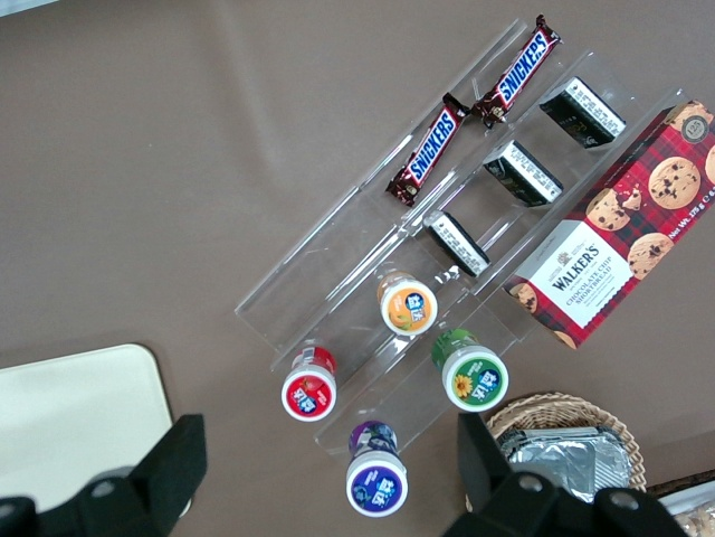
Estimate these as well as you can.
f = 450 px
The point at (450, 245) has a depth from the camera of 435mm.
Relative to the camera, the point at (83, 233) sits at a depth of 553mm.
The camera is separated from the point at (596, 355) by 596mm.
